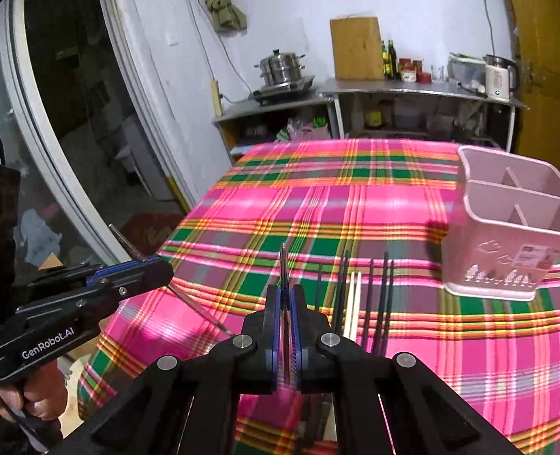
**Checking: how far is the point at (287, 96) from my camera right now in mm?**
about 1200 mm

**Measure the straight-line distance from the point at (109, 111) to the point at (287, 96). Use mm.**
about 2353 mm

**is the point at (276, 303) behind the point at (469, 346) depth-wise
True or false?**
false

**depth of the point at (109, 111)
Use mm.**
about 2107 mm

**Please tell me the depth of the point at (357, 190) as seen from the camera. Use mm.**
about 417 mm

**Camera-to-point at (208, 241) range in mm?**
about 411 mm

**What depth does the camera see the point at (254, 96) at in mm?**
about 1236 mm

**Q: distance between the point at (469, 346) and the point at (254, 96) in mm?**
about 1415 mm

